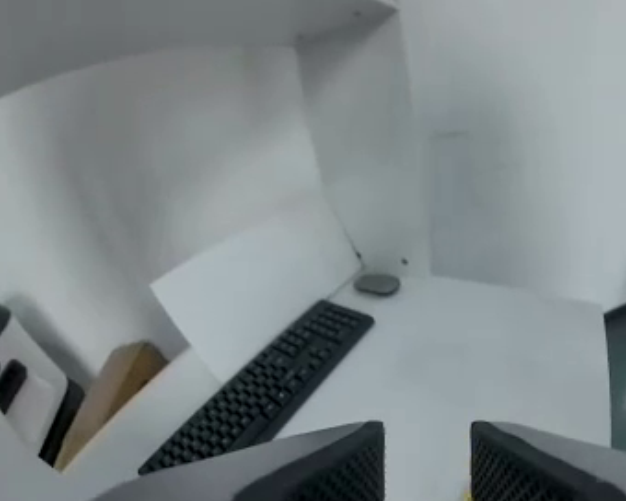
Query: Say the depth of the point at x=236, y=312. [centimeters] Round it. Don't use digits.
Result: Fifty centimetres.
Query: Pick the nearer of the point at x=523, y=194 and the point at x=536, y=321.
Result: The point at x=536, y=321.
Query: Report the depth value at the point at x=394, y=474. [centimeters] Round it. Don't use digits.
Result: Twenty-five centimetres.
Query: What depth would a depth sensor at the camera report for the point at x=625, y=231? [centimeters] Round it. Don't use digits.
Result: Sixty-six centimetres.
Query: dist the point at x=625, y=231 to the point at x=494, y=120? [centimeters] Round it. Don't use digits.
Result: Eighty-two centimetres.
